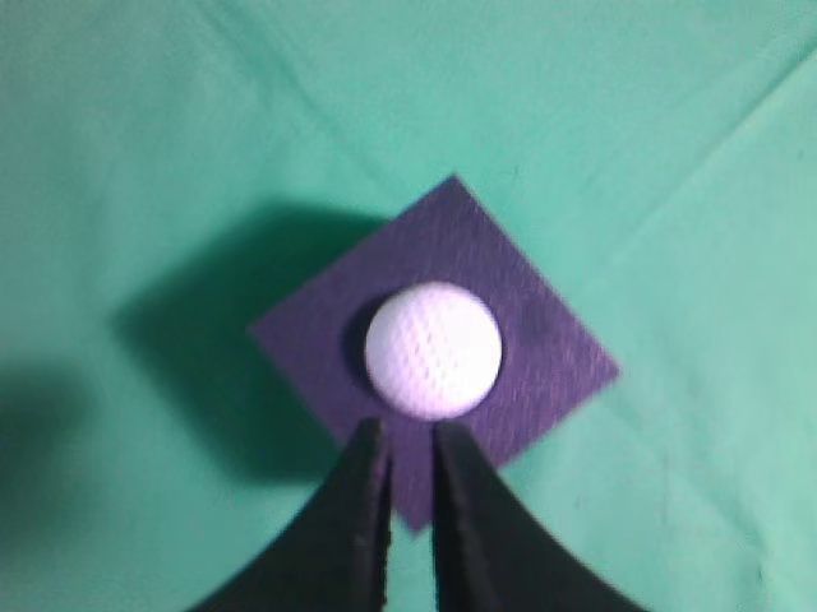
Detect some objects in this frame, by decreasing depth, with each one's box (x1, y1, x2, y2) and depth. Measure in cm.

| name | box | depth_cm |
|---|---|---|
| dark purple square block | [251, 177, 618, 530] | 18.9 |
| white golf ball | [365, 282, 502, 421] | 17.5 |

